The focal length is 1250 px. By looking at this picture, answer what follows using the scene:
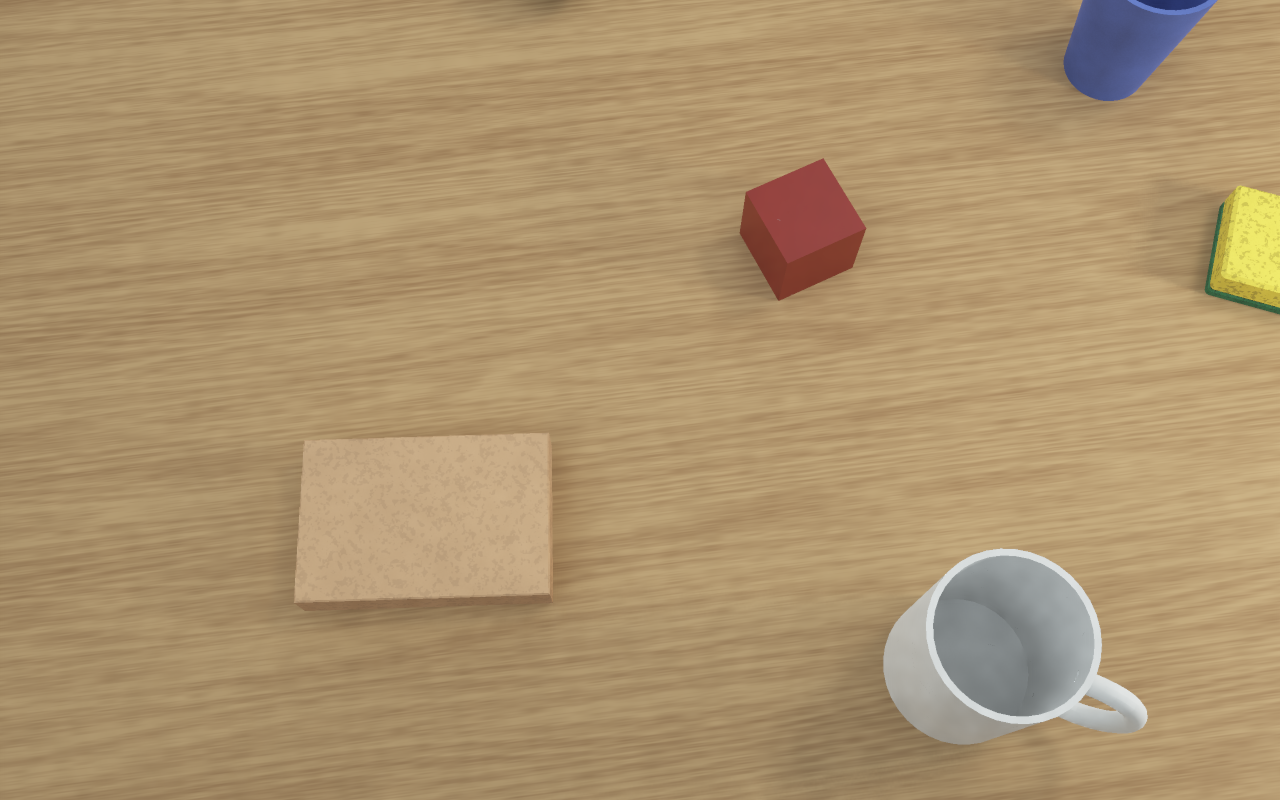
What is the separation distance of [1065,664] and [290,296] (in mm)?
443

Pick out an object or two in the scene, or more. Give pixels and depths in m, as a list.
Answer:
- cube (801,229): 0.655 m
- box (425,522): 0.625 m

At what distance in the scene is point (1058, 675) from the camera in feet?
1.863

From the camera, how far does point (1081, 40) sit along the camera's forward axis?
0.706 meters

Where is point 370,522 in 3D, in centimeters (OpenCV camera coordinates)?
(-13.5, 6.1, 62.5)

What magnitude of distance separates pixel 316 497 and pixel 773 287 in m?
0.268

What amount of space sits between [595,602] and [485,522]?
6.9 centimetres

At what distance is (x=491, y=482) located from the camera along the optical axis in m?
0.632

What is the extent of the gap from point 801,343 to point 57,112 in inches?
17.89

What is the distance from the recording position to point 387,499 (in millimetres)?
630

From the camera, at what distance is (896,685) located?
1.968 ft

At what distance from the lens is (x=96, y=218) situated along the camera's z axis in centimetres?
71.1

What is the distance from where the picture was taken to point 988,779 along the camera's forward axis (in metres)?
0.605

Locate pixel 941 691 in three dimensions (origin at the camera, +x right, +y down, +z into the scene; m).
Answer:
(0.128, 0.124, 0.533)

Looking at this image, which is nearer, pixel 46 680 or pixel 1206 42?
pixel 46 680

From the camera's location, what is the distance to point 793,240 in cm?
65.2

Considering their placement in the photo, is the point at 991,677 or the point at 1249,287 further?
the point at 1249,287
